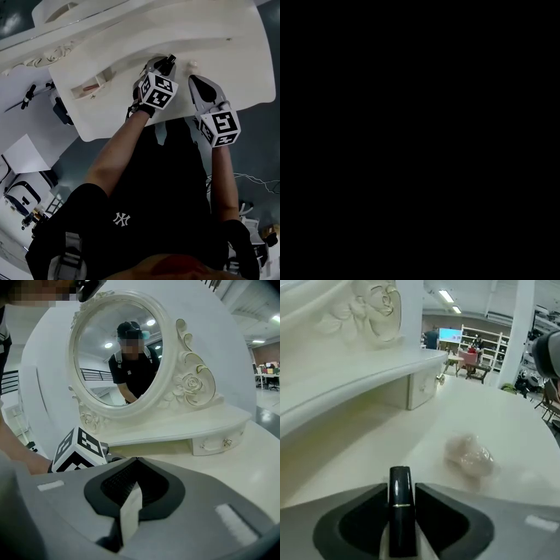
Query: From where the camera stands, is point [469, 451] or point [394, 512] closer? Format: JSON
Result: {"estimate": "point [394, 512]"}
Query: What's the depth of point [440, 396] in this frame, in centimeters? Format: JSON
Result: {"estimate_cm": 29.5}
Query: Depth to point [383, 351], please. (in centimeters) Format: JSON
Result: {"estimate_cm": 23.6}
Query: Can you tell how far point [428, 351] is from the camera, in centimeters? Format: JSON
Result: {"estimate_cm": 28.1}
Query: Measure how far point [440, 396] and point [469, 451] are from each other. (in centimeters) Format: JSON
Result: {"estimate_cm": 18.9}
Query: Determine the distance from point [349, 407] to point [383, 351]. (in centimeters) Format: JSON
Result: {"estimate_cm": 13.1}
Query: What is the distance between point [428, 351] and point [367, 407], measured point to point, in centimeters? Format: JSON
Result: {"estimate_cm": 19.0}
